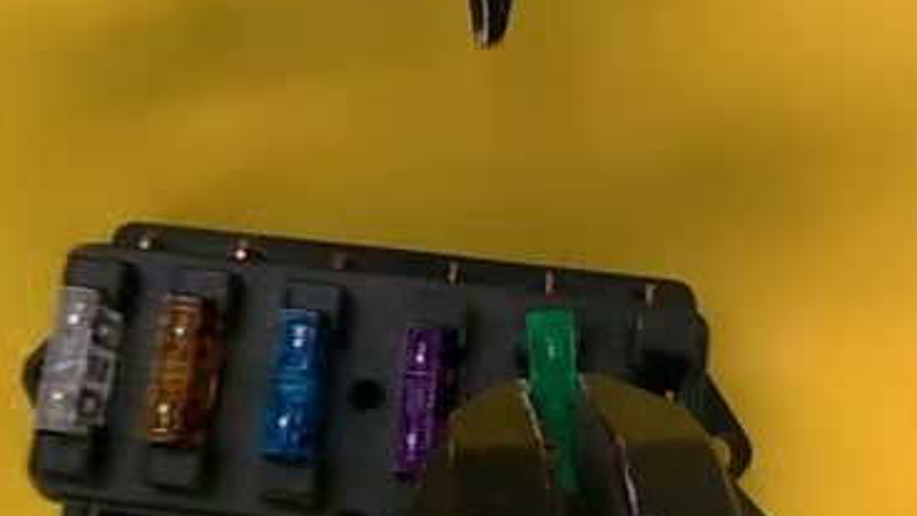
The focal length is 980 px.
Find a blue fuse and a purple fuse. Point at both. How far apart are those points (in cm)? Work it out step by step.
Blue fuse: pixel (292, 422), depth ~ 13.7 cm
Purple fuse: pixel (424, 410), depth ~ 13.8 cm
Offset in the image plane ~ 1.9 cm
Depth offset = 13.8 - 13.7 = 0.1 cm
Distance = sqrt(offset in the image plane**2 + depth offset**2) = sqrt(1.9**2 + 0.1**2) = 1.9 cm
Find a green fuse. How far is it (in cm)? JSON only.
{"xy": [551, 330], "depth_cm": 10.2}
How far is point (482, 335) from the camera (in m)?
0.143
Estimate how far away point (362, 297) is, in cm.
14.5
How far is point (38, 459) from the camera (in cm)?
13.7
